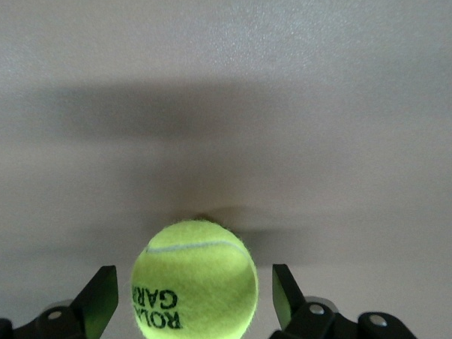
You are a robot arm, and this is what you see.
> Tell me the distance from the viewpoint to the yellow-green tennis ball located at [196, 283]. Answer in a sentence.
From the lens, the yellow-green tennis ball located at [196, 283] is about 129 millimetres away.
